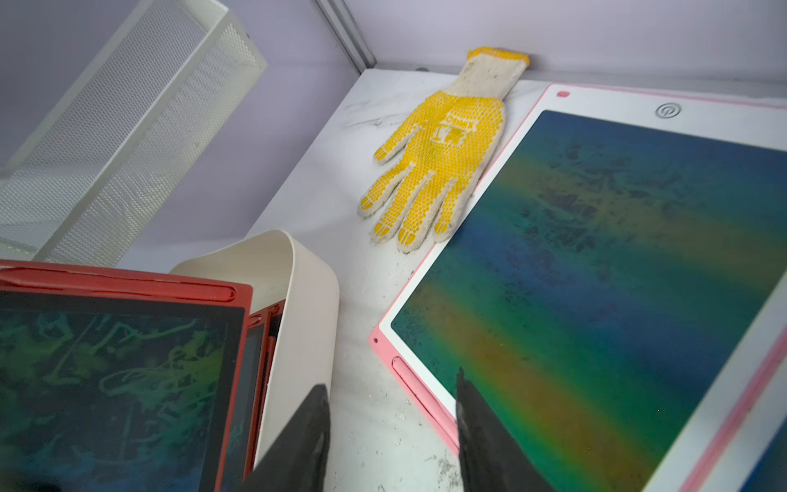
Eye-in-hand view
Relative to the gripper's fingertips, the yellow-dotted knit glove is positioned 6.6 cm to the right, 5.4 cm up and 25.4 cm forward.
The distance from the fingertips to the tablet at (599, 296) is 16.3 cm.
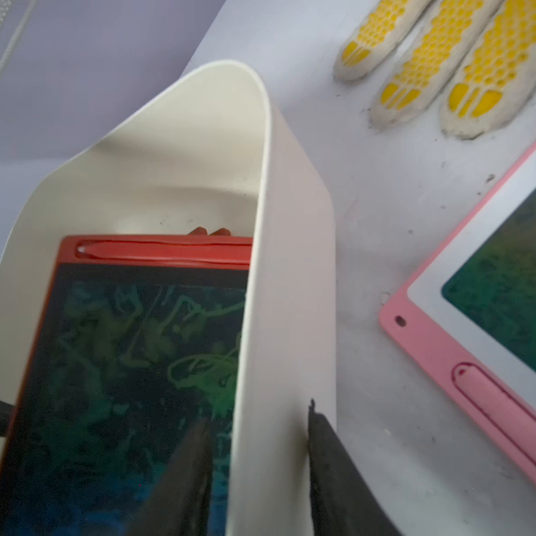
Relative to the gripper's fingertips, the yellow-dotted knit glove at (482, 51) is positioned 9.7 cm to the right, 10.6 cm up and 9.3 cm forward.
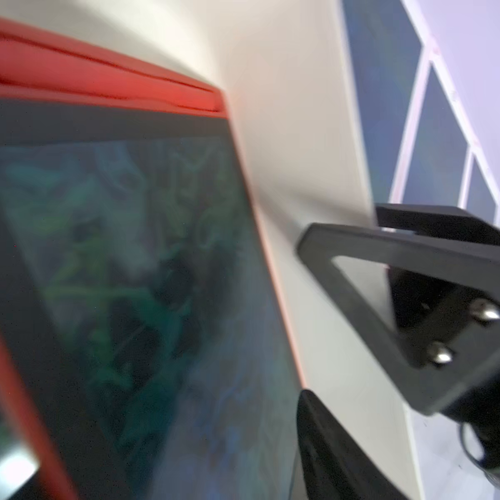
Relative to the gripper's fingertips, the red-framed tablet at (96, 141) is positioned 3.1 cm to the left, 7.8 cm up and 1.5 cm forward.
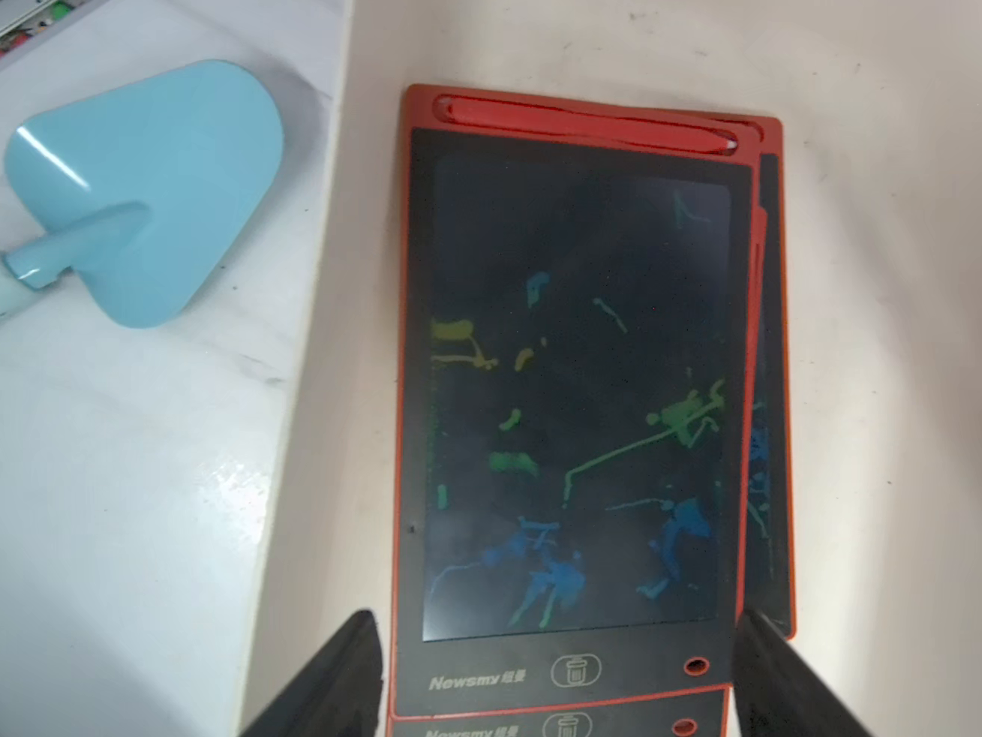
Relative to the gripper's fingertips, the red-framed tablet at (587, 218) is positioned 0.9 cm to the right, 4.3 cm up and 13.9 cm forward.
